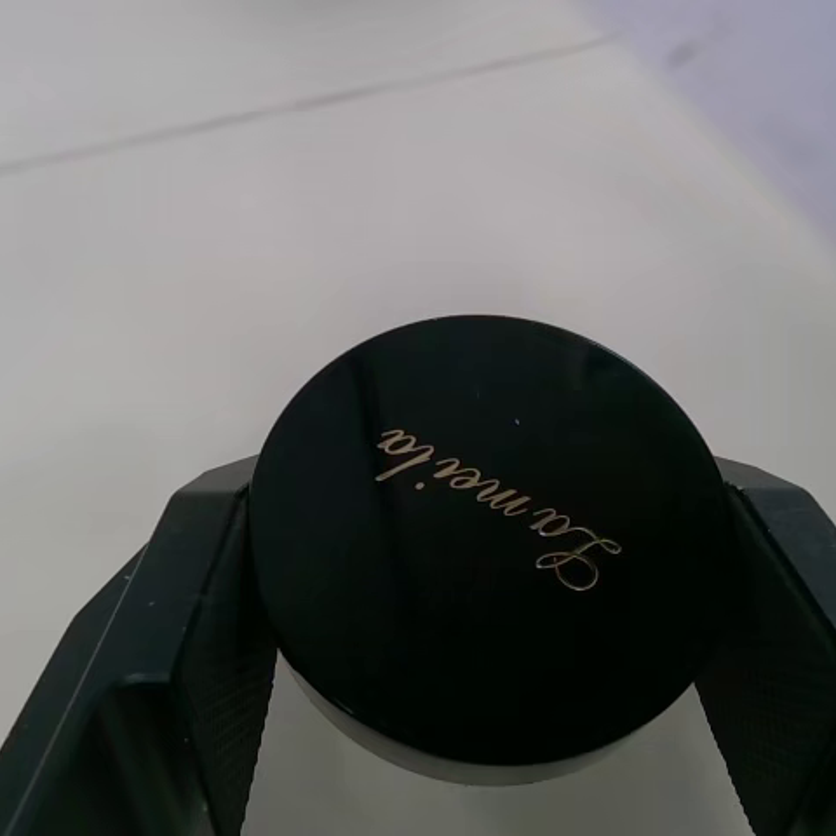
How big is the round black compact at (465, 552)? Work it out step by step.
Physical size ≈ 4.9 cm
Edges: (273, 623), (712, 461)
Apparent size = √((712 − 273)² + (623 − 461)²) = 468 px
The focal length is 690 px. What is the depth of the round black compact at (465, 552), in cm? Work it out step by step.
Distance from the camera = focal length × physical size ÷ apparent size = 690 × 4.9 ÷ 468 = 7.2 cm
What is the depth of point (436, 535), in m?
0.069
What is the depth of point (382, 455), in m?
0.074
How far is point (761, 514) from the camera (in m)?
0.070
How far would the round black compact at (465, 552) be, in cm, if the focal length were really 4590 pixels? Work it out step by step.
Distance from the camera = focal length × physical size ÷ apparent size = 4590 × 4.9 ÷ 468 = 48.1 cm
